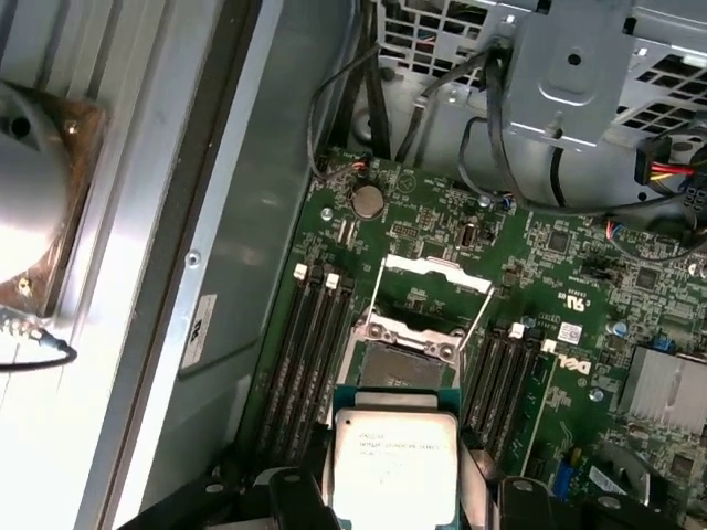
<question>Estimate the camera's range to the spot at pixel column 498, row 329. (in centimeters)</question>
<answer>Maybe 26.3 centimeters.</answer>
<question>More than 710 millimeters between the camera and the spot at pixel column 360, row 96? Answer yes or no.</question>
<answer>No.</answer>
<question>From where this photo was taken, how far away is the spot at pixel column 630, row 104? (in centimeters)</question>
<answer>Approximately 25.4 centimeters.</answer>
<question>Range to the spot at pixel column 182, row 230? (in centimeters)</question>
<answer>It's about 13.9 centimeters away.</answer>
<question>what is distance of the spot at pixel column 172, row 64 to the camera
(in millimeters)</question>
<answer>Depth: 321 millimeters.</answer>
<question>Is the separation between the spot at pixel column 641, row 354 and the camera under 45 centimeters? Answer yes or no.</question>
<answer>Yes.</answer>
